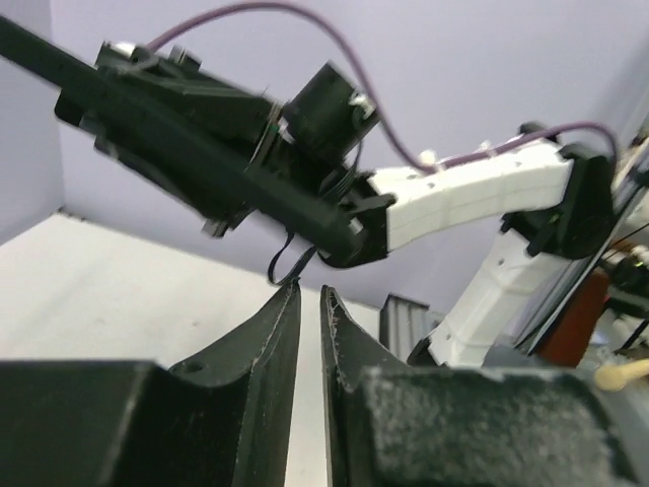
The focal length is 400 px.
1. how far point (561, 215) from point (570, 268)
Use metres. Just the number.
0.435
2. How far off is point (549, 200) from whoever took this picture in metres? Just the number.
0.373
3. I want to know how far point (299, 41) is from point (373, 191). Use metres. Just the number.
0.448
4. If you stretched a string from point (314, 159) straight to point (628, 38), how long would it be in metres? Just the number.
0.669
5. i need the depth for point (373, 191)
Use metres. Just the number.
0.335
